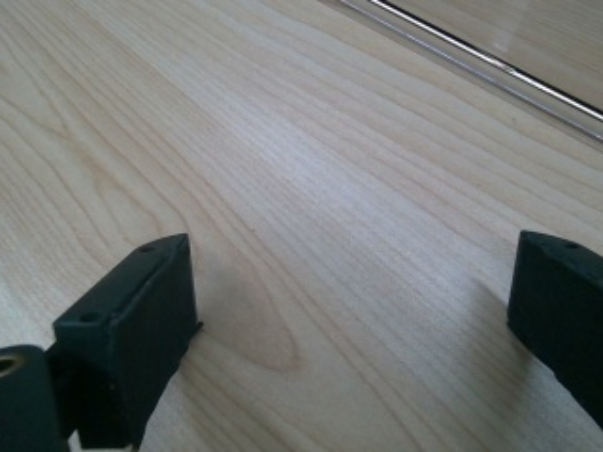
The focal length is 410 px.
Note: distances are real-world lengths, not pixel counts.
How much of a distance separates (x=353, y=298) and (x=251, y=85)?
0.083 meters

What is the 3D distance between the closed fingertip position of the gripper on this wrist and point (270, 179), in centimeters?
3.2

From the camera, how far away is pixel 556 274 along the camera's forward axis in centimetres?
7.3

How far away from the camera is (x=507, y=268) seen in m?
0.108

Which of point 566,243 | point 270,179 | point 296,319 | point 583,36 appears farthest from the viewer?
point 583,36

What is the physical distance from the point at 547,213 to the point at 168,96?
0.127 meters

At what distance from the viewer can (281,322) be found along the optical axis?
4.08 inches

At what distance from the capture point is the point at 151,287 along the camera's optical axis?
0.070 metres

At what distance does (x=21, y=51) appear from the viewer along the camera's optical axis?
156mm

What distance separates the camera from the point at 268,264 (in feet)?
0.364

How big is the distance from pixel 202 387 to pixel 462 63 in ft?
0.442

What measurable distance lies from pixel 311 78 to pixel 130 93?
6.3 centimetres

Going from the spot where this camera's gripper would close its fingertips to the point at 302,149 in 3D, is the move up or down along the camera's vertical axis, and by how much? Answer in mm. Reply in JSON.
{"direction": "up", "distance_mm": 30}

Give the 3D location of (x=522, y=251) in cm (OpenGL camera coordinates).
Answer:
(4.6, -0.5, -8.3)

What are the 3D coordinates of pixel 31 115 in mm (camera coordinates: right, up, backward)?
(-91, 37, -140)

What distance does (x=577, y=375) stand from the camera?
0.069 meters

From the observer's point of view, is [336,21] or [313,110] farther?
[336,21]

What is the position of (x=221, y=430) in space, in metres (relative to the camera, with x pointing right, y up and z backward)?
(-0.018, -0.046, -0.093)

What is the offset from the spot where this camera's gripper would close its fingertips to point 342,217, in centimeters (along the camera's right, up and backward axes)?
(-0.1, 0.9, -0.5)

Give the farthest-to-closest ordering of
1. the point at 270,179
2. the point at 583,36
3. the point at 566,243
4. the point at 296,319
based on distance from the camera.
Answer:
1. the point at 583,36
2. the point at 270,179
3. the point at 296,319
4. the point at 566,243

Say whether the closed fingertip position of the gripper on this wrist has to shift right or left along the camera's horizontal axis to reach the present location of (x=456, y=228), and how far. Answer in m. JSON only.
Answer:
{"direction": "right", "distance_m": 0.031}

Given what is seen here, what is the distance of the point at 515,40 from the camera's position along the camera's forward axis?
5.92 inches

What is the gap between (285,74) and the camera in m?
0.146

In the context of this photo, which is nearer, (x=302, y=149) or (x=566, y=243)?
(x=566, y=243)

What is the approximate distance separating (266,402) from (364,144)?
0.263 feet

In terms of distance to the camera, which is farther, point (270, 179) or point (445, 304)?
point (270, 179)

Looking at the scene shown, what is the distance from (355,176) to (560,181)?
62 mm
